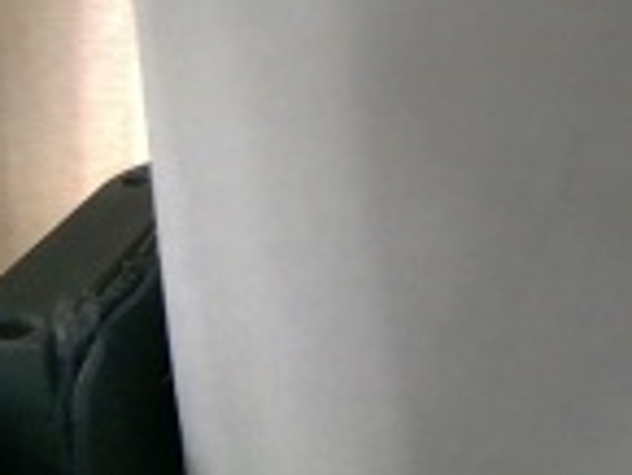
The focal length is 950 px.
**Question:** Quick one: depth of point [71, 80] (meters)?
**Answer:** 0.154 meters or so.

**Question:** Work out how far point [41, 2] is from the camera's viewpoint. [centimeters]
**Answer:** It's 15.4 centimeters away.

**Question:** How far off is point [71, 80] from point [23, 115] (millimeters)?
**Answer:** It's about 9 millimeters.

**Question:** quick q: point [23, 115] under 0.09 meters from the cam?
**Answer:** No

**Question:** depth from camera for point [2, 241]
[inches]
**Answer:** 6.1 inches.

